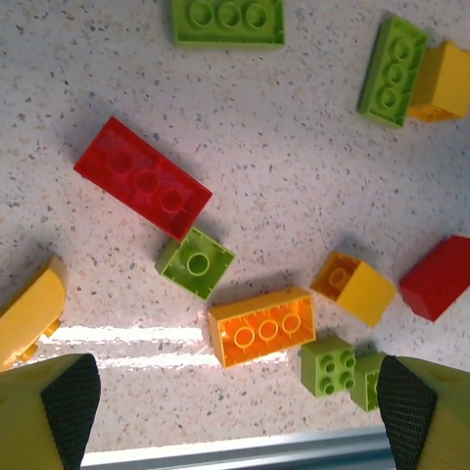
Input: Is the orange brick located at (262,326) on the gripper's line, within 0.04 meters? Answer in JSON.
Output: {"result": false}
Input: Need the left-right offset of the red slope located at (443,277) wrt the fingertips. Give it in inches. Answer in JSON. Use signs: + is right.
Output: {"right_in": 5.9}
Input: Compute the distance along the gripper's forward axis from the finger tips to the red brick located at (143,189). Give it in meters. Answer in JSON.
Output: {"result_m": 0.114}
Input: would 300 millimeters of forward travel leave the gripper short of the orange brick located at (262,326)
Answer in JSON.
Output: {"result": false}
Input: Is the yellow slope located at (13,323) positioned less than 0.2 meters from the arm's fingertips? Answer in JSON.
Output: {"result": true}
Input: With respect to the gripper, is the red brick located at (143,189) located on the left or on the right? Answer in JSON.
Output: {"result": "left"}
